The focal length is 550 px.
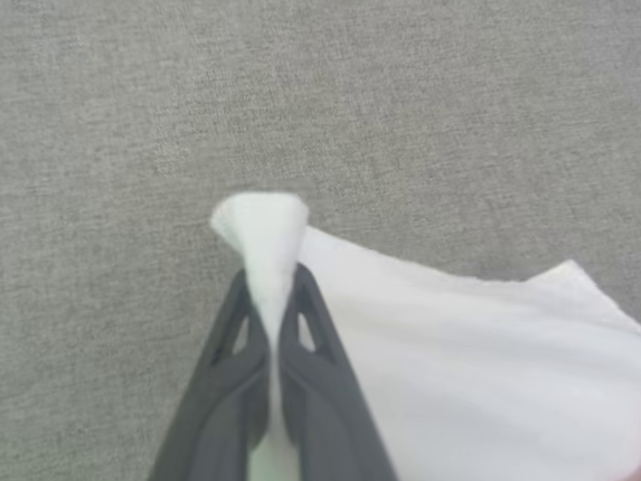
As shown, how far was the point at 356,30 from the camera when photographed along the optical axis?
22.8 centimetres

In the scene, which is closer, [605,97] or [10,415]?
[10,415]

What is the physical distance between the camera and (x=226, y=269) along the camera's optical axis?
184mm

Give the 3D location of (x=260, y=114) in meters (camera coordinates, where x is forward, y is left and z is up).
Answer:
(0.207, 0.023, 0.048)

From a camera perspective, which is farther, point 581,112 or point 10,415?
point 581,112

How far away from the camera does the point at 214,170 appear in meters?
0.20

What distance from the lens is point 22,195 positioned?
0.18m

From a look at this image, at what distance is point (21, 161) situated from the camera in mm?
185

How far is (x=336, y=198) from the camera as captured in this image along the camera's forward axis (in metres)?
0.20

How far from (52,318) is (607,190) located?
8.33 inches

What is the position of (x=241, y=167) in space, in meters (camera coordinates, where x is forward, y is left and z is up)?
(0.198, 0.029, 0.027)

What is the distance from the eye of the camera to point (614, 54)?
0.25 metres

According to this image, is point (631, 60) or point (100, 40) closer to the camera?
point (100, 40)

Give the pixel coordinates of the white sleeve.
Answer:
[264, 230]

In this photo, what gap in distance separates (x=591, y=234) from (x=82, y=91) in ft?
0.66

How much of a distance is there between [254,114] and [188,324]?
8.3 cm

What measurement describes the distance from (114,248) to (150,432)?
0.06 meters

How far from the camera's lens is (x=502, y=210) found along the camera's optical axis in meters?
0.21
